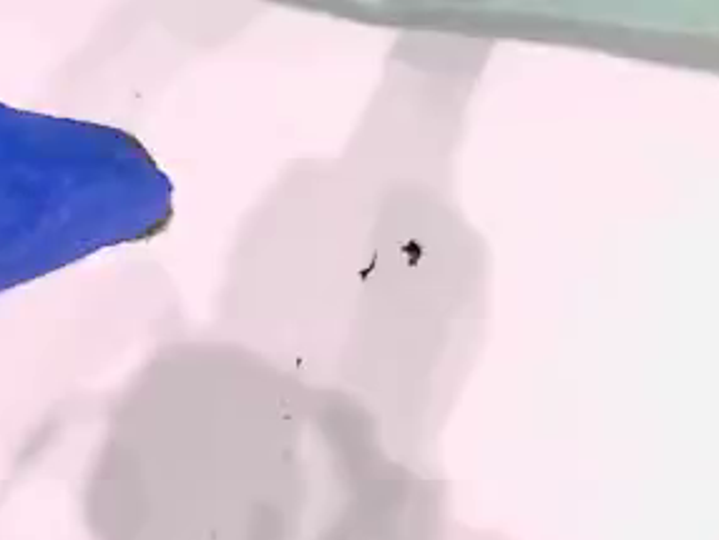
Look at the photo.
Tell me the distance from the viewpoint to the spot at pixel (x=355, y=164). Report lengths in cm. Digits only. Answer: 14.3
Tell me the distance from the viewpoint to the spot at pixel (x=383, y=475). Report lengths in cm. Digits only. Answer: 13.8
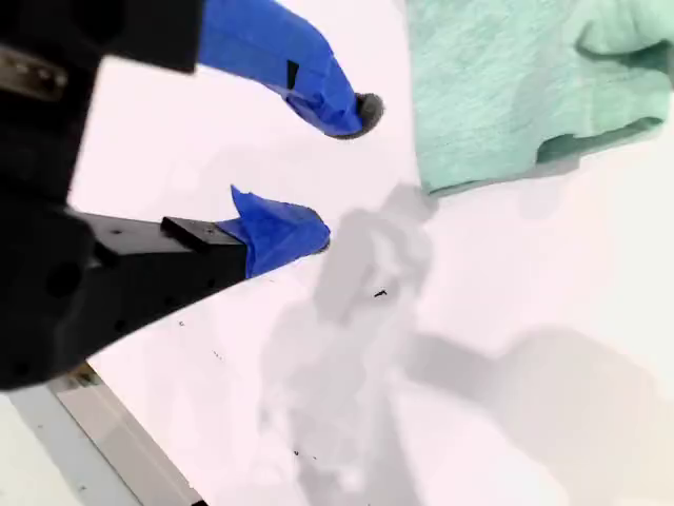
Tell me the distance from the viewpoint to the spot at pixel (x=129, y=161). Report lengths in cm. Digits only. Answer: 25.3
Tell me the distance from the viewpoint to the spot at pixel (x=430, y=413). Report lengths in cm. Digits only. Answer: 14.1
